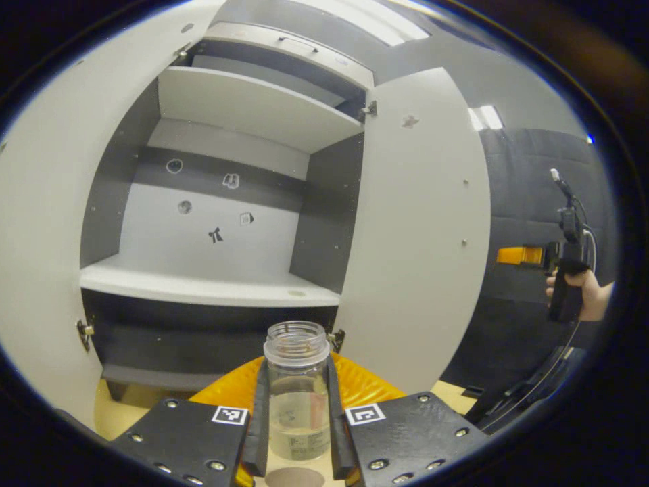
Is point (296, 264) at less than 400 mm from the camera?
No
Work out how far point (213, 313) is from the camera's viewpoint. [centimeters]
Approximately 52.8 cm
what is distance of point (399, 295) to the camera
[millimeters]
Approximately 329 mm
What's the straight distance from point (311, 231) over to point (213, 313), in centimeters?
Approximately 39.1 cm
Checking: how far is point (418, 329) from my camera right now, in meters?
Approximately 0.284 m
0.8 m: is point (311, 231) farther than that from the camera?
No
